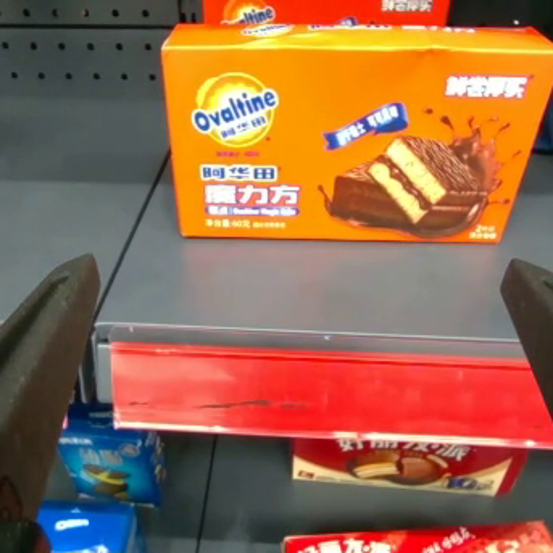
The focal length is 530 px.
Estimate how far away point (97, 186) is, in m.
0.34
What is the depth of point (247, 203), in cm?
28.3
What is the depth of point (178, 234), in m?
0.30
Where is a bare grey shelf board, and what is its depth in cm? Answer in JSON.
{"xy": [266, 507], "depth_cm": 62.7}
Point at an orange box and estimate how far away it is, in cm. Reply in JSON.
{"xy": [353, 129], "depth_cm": 26.1}
